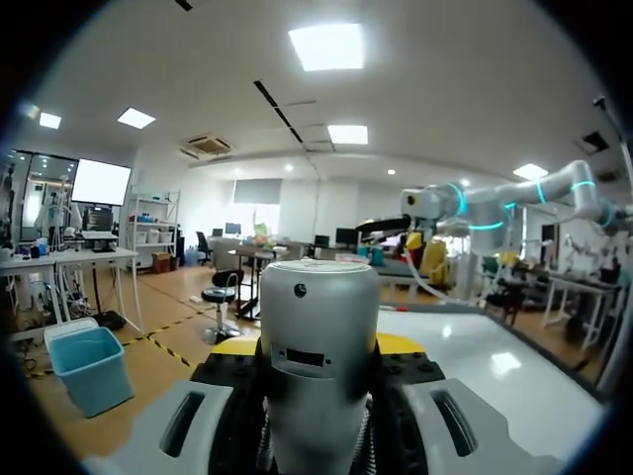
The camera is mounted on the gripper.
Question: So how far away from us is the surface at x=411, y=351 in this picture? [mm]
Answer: 76 mm.

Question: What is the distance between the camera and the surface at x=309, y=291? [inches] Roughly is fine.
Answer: 3 in.

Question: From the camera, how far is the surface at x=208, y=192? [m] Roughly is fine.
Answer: 5.02 m.

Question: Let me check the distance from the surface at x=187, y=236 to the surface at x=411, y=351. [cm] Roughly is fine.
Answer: 563 cm.

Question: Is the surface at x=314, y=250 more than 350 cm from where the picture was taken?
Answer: Yep.

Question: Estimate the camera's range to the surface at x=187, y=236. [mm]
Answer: 4535 mm.

